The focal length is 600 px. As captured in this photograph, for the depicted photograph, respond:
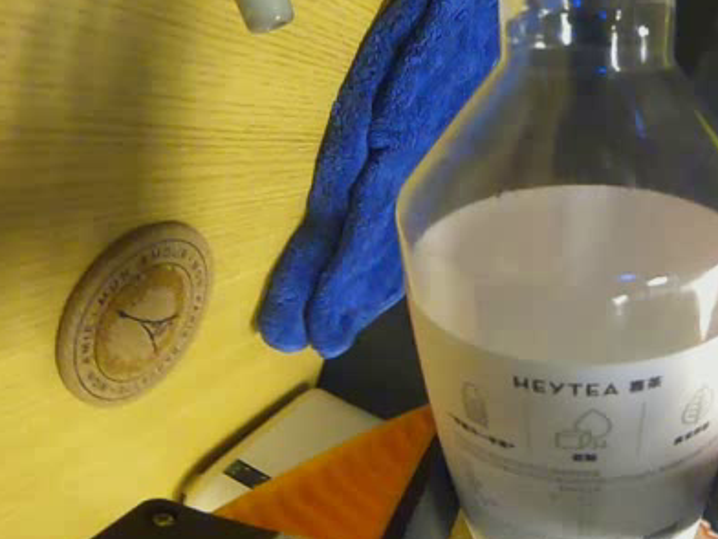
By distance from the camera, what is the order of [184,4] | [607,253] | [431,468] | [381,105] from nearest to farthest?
[607,253] → [431,468] → [184,4] → [381,105]

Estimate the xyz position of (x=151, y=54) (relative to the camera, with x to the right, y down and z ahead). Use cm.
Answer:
(-8.2, -8.0, 19.2)

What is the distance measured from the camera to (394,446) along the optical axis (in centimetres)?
13.0

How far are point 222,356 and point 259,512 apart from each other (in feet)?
0.930

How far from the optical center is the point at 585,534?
0.312 ft

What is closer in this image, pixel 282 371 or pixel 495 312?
pixel 495 312

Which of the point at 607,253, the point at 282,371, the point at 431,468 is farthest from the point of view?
the point at 282,371

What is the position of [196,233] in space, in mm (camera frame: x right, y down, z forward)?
(-83, -16, 287)

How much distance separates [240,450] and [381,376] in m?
0.202

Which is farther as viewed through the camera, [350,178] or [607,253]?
[350,178]

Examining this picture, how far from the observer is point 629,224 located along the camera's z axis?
0.068 meters

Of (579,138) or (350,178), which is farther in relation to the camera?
(350,178)

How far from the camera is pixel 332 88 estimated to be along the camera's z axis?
0.321 metres

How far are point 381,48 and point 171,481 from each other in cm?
34.9

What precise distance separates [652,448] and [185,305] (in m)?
0.270

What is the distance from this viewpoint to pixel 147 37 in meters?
0.186

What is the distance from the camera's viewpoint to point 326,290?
13.99 inches

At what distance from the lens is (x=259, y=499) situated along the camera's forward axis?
110 mm

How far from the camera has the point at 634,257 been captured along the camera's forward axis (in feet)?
0.219

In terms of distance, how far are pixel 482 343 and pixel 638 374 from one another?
2.1 cm

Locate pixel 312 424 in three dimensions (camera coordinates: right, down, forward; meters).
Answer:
(-0.045, 0.137, 0.450)

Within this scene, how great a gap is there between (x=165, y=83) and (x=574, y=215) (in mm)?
187

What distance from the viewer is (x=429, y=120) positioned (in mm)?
364
